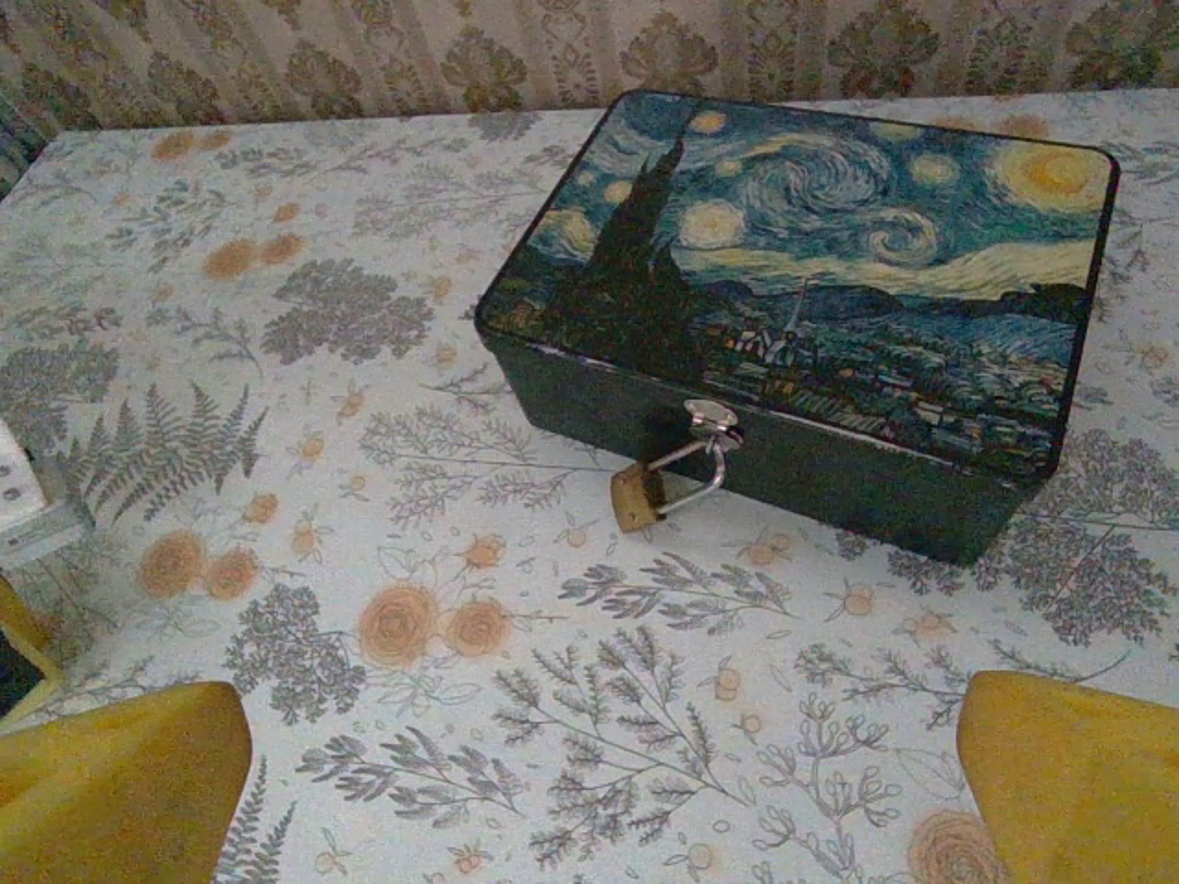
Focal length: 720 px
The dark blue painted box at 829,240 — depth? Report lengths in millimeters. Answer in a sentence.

From the lens, the dark blue painted box at 829,240 is about 314 mm away.

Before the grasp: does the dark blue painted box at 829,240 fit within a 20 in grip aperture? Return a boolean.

true

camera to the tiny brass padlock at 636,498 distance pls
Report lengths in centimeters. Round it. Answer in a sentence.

The tiny brass padlock at 636,498 has a depth from the camera of 34 cm.

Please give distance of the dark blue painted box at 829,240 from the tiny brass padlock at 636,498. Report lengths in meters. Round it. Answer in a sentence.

The straight-line distance between the dark blue painted box at 829,240 and the tiny brass padlock at 636,498 is 0.14 m.

